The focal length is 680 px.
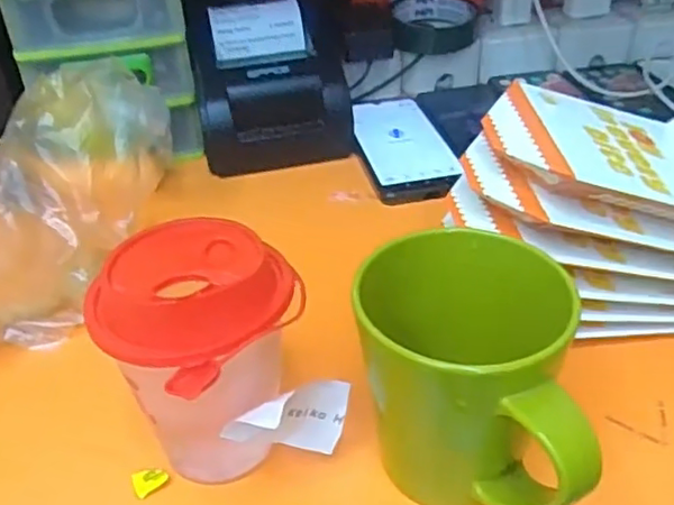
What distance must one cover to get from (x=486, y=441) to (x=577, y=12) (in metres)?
0.576

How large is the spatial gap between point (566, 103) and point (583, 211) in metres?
0.076

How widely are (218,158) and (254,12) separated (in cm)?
13.9

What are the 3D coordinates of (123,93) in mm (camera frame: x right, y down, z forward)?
(-138, -103, 435)

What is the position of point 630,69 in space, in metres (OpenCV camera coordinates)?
(0.305, -0.191, 0.710)

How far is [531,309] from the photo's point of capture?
1.051 feet

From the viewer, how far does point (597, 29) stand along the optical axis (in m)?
0.717

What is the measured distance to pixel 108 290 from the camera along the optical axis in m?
0.277

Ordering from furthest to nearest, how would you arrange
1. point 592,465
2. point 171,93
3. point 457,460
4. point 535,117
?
1. point 171,93
2. point 535,117
3. point 457,460
4. point 592,465

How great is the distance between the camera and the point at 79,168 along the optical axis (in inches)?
16.34

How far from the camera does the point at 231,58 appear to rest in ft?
1.954

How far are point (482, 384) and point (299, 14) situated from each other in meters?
0.436

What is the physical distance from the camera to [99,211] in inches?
16.69

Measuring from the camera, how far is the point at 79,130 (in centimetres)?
41.8

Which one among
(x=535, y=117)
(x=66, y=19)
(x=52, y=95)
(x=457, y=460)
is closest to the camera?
(x=457, y=460)

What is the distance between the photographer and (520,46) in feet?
2.332

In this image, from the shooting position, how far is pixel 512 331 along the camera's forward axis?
0.328 meters

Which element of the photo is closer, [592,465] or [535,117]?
[592,465]

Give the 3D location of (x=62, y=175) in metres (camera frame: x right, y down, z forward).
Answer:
(-0.168, -0.047, 0.413)

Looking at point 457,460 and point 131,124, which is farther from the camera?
point 131,124

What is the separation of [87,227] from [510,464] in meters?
0.277

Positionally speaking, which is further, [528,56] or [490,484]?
[528,56]

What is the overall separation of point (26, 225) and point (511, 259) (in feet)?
0.865
